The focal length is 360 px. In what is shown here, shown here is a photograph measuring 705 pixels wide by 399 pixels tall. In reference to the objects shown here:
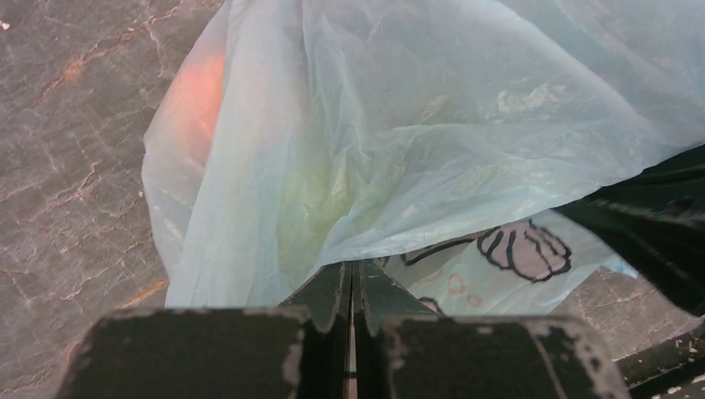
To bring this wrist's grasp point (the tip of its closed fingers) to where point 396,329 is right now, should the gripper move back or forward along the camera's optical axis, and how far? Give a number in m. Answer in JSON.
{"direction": "back", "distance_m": 0.115}

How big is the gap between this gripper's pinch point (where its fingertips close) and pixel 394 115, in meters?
0.065

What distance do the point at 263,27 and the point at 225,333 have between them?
0.192 m

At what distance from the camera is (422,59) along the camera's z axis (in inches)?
6.84

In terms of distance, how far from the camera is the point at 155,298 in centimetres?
24.8

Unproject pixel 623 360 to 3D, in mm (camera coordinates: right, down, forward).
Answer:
(206, 124, 277)

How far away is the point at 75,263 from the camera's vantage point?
0.245 m

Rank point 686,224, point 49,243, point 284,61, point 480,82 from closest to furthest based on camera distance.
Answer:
point 686,224, point 480,82, point 284,61, point 49,243

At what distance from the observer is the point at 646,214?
13.9cm

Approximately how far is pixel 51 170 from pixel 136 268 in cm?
9.1

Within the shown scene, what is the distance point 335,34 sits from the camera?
0.185 meters

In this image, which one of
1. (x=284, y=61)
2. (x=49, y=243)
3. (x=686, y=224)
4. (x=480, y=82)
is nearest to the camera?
(x=686, y=224)

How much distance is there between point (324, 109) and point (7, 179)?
0.238 meters

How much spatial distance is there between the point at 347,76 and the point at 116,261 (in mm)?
204

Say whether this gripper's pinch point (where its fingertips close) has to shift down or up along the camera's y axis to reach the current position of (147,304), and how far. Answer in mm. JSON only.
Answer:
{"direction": "down", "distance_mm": 53}

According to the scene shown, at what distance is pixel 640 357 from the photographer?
0.280 m

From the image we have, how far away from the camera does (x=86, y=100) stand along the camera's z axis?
10.12 inches

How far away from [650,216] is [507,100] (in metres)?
0.072

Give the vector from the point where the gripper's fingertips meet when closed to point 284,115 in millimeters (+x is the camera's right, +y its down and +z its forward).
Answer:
(-35, -61, 32)

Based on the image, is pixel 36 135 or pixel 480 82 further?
pixel 36 135

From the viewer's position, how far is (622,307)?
0.281 metres

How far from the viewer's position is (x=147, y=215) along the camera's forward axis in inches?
9.95

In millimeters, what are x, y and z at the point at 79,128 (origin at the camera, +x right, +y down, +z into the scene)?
(-199, -52, 255)

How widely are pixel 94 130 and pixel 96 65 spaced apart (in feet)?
0.162

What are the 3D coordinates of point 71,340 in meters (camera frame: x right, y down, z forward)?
(-0.193, 0.093, 0.239)

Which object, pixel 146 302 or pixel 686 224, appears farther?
pixel 146 302
